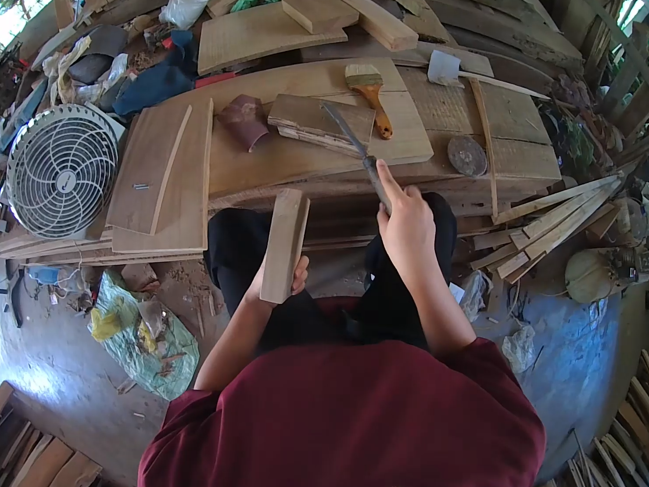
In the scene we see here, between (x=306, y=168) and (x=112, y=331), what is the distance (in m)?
1.33

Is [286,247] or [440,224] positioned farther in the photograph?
[440,224]

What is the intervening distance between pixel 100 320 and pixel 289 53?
55.01 inches

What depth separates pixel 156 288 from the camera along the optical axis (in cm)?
106.6

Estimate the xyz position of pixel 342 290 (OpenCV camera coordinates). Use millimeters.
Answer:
(74, 188, 1071)

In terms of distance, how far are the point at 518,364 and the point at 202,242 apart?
141.0 cm

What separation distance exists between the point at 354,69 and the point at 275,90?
16.9 centimetres

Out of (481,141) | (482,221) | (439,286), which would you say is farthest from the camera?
(482,221)

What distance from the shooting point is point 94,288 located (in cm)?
105.9

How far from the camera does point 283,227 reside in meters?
0.39

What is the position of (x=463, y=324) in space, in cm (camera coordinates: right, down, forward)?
(21.1, 12.1, 35.7)

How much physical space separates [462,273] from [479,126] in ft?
2.30

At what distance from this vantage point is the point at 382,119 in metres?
0.46

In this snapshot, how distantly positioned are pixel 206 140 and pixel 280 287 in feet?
0.93

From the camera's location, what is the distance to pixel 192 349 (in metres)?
1.01

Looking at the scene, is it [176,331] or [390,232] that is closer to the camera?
[390,232]

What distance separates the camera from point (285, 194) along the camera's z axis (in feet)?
1.28

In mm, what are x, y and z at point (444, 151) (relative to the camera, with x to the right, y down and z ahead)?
(252, -191, 501)

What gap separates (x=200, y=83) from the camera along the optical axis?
48.3cm

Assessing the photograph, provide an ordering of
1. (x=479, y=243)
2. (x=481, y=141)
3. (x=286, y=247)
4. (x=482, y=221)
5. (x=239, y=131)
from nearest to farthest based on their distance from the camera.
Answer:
(x=286, y=247)
(x=239, y=131)
(x=481, y=141)
(x=482, y=221)
(x=479, y=243)

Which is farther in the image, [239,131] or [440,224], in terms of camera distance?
[440,224]

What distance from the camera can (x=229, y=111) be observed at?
0.44 metres

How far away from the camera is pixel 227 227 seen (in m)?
0.51
